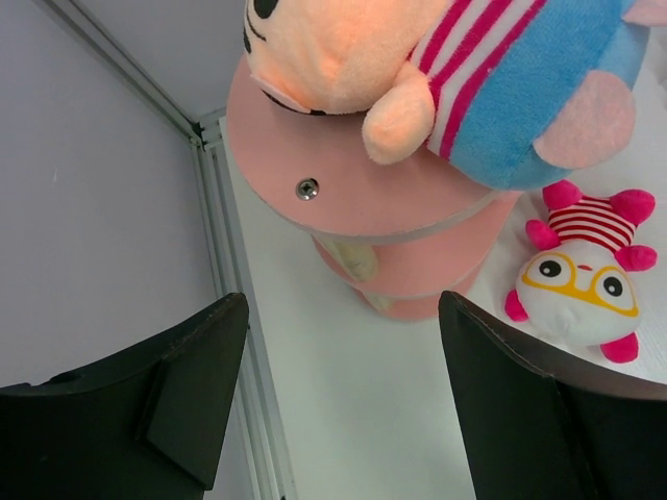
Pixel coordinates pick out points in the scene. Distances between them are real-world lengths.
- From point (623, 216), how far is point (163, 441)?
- 51.7cm
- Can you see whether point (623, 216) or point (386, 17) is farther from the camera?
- Point (623, 216)
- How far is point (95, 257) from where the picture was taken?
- 41.9cm
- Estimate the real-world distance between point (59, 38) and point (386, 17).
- 51.2cm
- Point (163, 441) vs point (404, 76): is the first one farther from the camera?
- No
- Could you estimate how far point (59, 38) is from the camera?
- 47.6cm
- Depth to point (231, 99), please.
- 24.5cm
